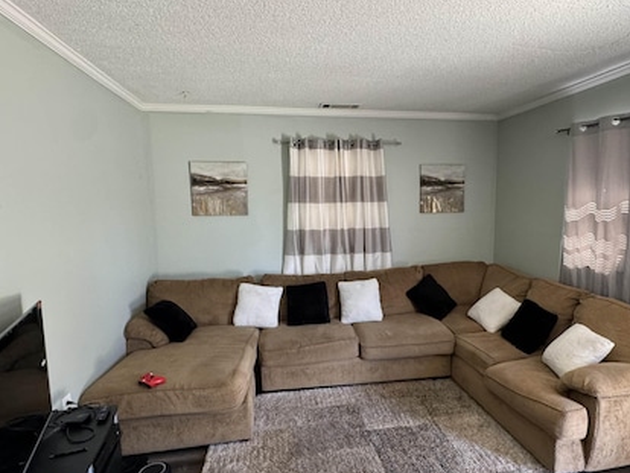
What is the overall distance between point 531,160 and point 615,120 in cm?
110

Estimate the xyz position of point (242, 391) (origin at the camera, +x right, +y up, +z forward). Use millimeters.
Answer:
(-443, -988, 2543)

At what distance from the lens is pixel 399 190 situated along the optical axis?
14.0ft

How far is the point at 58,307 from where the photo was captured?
2.28 m

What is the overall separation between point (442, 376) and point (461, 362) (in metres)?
0.31

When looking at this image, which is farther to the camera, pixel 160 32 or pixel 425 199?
pixel 425 199

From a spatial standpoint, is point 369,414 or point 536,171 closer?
point 369,414

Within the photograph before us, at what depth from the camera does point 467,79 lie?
300 centimetres

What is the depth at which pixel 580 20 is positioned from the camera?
1958mm

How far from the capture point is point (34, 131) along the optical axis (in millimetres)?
2143

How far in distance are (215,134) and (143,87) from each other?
82cm

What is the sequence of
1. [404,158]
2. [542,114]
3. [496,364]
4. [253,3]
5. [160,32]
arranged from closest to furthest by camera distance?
[253,3] < [160,32] < [496,364] < [542,114] < [404,158]

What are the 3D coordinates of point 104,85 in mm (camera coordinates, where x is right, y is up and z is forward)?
(-1478, 1065, 3039)

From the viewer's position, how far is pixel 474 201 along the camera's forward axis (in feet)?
14.3

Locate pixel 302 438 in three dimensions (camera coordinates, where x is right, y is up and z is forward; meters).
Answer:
(-0.07, -1.34, 2.60)

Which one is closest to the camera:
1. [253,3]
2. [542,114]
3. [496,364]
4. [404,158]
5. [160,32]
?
[253,3]

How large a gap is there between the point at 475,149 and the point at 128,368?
3873 mm

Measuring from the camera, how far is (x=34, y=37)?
2.19 meters

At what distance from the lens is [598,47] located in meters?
2.32

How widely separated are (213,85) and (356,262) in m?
2.11

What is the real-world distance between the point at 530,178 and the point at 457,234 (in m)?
0.97

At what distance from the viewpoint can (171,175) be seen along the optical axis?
13.2 feet

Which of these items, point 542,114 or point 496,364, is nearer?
point 496,364
